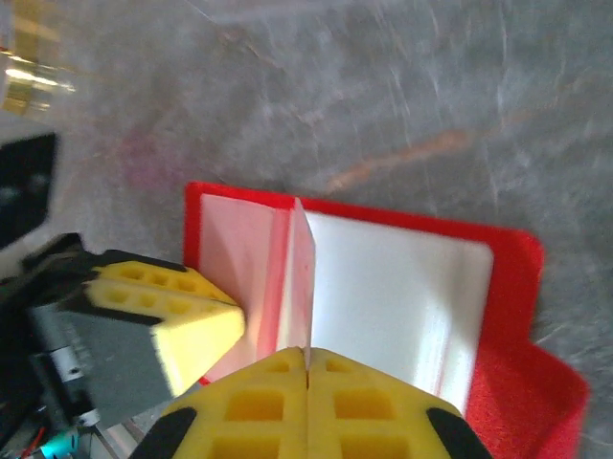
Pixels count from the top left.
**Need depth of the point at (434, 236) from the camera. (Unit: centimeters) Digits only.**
12

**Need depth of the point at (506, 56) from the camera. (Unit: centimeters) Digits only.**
11

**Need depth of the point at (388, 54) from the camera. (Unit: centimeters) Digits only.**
13

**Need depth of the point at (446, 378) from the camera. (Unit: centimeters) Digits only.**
11

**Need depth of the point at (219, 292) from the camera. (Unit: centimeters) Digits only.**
17

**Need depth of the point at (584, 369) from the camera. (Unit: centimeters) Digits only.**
9

